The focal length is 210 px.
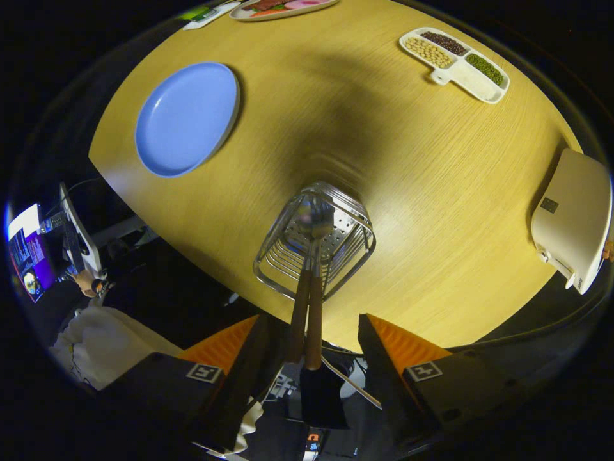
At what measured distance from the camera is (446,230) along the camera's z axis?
221 millimetres

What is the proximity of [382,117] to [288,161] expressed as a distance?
12.4 centimetres

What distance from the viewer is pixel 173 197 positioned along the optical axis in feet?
0.939

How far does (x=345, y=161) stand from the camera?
0.721 ft

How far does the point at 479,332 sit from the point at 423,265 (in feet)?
0.912

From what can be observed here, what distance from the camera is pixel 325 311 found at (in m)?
0.305

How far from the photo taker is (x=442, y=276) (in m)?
0.245

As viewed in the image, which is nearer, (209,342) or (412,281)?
(209,342)

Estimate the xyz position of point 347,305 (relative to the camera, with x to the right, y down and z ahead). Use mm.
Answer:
(60, 127, 290)

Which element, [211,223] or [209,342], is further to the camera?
[211,223]

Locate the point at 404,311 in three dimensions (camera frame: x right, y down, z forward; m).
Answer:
(0.150, 0.143, 0.277)

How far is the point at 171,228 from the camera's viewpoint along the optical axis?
31.2 cm

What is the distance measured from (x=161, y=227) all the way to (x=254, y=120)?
26.8cm

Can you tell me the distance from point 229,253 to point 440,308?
13.72 inches

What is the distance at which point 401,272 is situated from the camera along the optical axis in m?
0.254

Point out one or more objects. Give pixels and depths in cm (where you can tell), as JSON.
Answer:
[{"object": "blue plate", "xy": [186, 118], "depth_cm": 22.6}, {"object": "white appliance", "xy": [573, 218]}, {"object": "wire cutlery holder", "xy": [341, 242]}, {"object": "round wooden table", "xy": [413, 192], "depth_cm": 21.5}]

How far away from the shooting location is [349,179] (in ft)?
0.742

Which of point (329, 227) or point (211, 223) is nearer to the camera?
point (329, 227)
